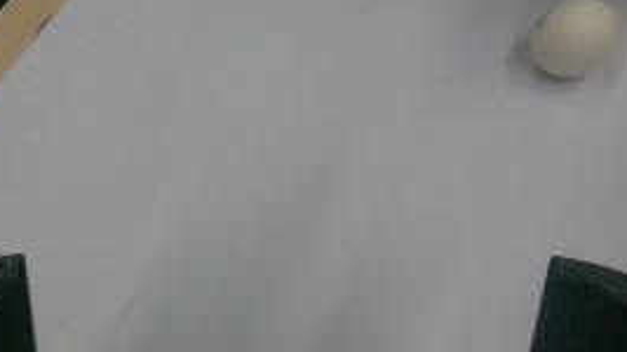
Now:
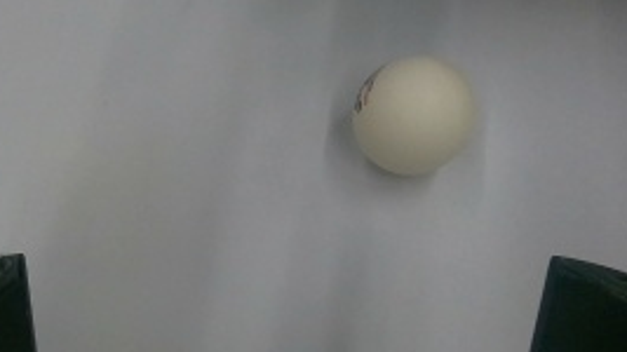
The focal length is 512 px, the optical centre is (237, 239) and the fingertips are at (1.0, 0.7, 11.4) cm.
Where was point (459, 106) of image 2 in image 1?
[609, 27]
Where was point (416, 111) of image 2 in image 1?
[578, 27]
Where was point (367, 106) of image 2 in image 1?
[545, 23]
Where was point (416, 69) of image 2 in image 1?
[585, 2]
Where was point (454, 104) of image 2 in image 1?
[606, 26]
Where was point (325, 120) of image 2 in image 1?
[511, 41]
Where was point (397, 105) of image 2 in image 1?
[566, 22]
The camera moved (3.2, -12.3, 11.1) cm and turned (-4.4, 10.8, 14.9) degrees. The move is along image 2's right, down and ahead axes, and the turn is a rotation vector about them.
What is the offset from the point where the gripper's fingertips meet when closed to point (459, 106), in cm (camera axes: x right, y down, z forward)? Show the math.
In image 1: (609, 27)
Lens distortion: small
With the camera's turn undone = (609, 27) rotated by (4.4, -10.8, -14.9) degrees = (425, -69)
Shift in y = -69 - 106 = -175 px
Pixels from centre = -69 - 239 = -308 px
Depth = (focal length * move down - pixels from centre * move ahead) / shift = (512 * (-12.3) - (-308) * 11.1) / (-175) = (-6297.6 - (-3418.8)) / (-175) = -2878.8 / (-175) = 16.5 cm
Right of the camera = (x - centre x) * depth / focal length = (459 - 237) * 16.5 / 512 = 7.2 cm
Down from the camera = (y - centre y) * depth / focal length = (106 - 239) * 16.5 / 512 = -4.3 cm
Offset = (right, down, depth) - fingertips = (7.2, -4.3, 16.5) - (1.0, 0.7, 11.4) = (6.2, -5.0, 5.1) cm
Between the fingers? no
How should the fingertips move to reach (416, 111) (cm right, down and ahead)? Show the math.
In image 1: (578, 27)
Lens distortion: small
With the camera's turn undone = (578, 27) rotated by (4.4, -10.8, -14.9) degrees = (399, -64)
Shift in y = -64 - 111 = -175 px
Pixels from centre = -64 - 239 = -303 px
Depth = (focal length * move down - pixels from centre * move ahead) / shift = (512 * (-12.3) - (-303) * 11.1) / (-175) = (-6297.6 - (-3363.3)) / (-175) = -2934.3 / (-175) = 16.8 cm
Right of the camera = (x - centre x) * depth / focal length = (416 - 237) * 16.8 / 512 = 5.9 cm
Down from the camera = (y - centre y) * depth / focal length = (111 - 239) * 16.8 / 512 = -4.2 cm
Offset = (right, down, depth) - fingertips = (5.9, -4.2, 16.8) - (1.0, 0.7, 11.4) = (4.9, -4.9, 5.4) cm
Between the fingers? no
